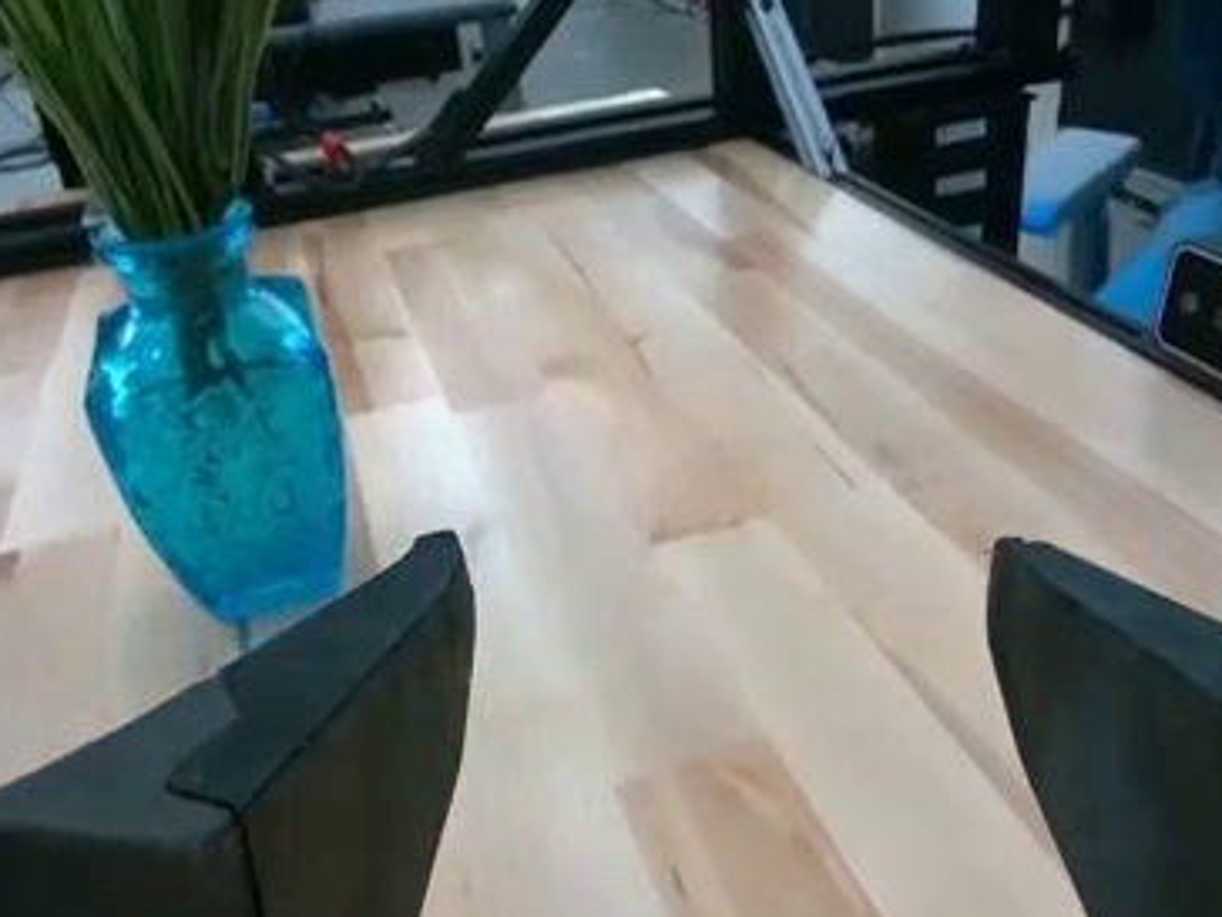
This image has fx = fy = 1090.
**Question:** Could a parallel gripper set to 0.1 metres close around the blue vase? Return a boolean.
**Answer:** True

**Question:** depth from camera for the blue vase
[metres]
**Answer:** 0.312

